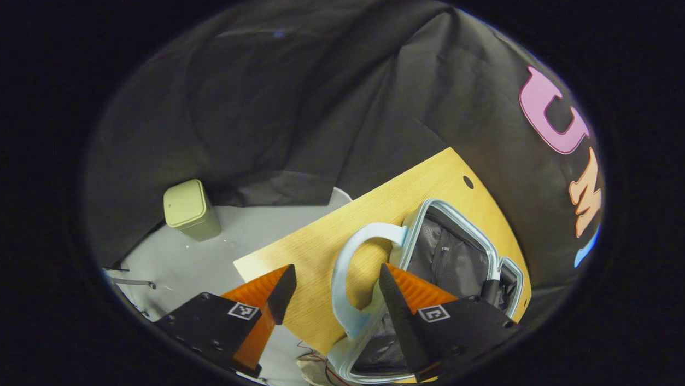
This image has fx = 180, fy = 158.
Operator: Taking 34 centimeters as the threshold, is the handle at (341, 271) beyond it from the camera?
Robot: No
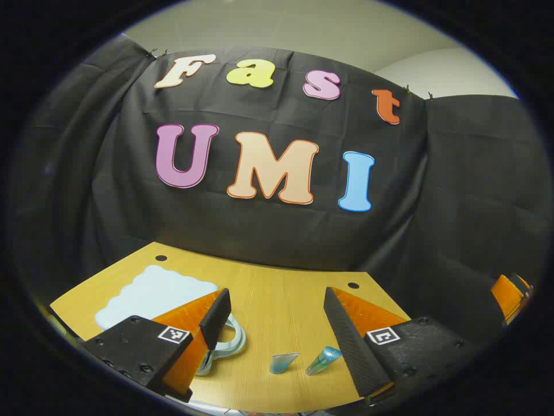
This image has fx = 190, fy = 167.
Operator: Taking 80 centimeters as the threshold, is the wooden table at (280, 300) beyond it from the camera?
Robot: No
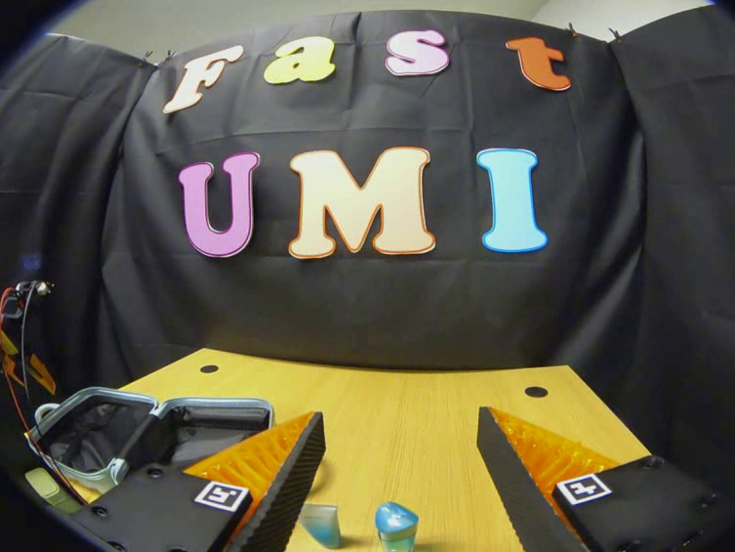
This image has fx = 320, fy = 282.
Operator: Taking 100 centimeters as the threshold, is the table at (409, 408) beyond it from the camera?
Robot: No
